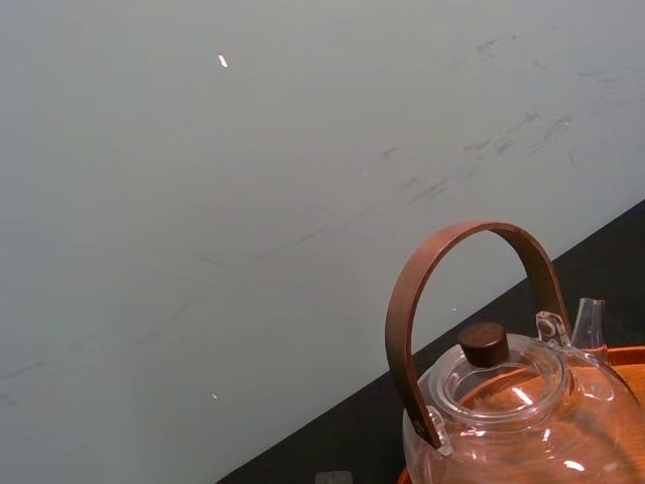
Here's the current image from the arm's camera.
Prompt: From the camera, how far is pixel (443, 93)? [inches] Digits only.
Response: 16.3

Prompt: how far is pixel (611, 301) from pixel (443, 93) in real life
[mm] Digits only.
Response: 252

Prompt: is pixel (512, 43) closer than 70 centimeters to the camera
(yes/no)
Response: yes

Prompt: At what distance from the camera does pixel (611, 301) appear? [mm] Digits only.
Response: 344

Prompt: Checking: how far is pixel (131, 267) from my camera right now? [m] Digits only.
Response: 0.364

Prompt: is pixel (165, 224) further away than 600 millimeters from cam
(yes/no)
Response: no

